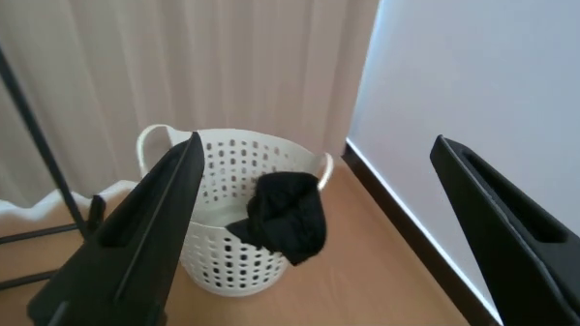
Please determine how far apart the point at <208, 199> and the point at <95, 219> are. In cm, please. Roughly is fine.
37 cm

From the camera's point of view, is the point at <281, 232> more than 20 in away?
yep

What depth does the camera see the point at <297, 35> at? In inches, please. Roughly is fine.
40 in

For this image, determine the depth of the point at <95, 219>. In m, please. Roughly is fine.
1.02 m

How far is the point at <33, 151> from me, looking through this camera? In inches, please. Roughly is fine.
39 in

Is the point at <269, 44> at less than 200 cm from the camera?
yep

